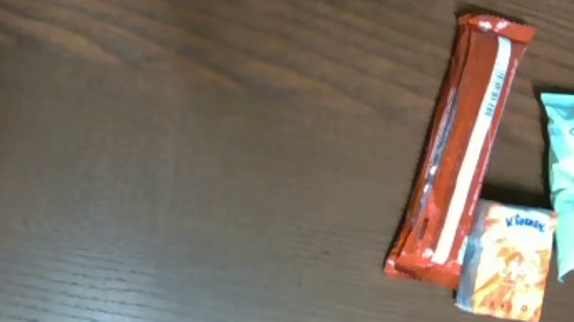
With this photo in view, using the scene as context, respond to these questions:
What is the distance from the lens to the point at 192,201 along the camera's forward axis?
0.333m

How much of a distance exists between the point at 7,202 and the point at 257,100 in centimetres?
15.9

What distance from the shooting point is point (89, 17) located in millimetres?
325

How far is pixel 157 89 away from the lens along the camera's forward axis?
1.086 feet

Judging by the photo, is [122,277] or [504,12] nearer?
[122,277]

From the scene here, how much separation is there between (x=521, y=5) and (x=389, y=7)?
96mm

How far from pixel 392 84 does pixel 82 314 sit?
0.242 m

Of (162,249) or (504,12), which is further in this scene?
(504,12)

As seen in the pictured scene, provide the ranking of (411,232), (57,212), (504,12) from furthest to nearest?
(504,12), (411,232), (57,212)

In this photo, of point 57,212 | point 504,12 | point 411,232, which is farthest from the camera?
point 504,12

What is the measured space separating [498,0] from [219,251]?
25.0 centimetres

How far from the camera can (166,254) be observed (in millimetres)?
330

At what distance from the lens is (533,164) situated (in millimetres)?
376

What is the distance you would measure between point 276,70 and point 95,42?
0.355ft

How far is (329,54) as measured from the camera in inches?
13.81

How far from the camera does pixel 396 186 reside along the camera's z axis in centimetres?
35.8

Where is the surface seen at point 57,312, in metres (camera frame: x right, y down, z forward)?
(-0.137, 0.091, 0.317)

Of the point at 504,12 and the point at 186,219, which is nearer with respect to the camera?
the point at 186,219

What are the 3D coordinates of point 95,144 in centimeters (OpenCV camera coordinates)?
(-11.3, -1.0, 32.4)

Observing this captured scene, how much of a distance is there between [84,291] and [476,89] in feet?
0.896

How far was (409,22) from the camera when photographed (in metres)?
0.361

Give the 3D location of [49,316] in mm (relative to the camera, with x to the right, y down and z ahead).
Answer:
(-141, 92, 317)

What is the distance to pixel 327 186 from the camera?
34.9cm
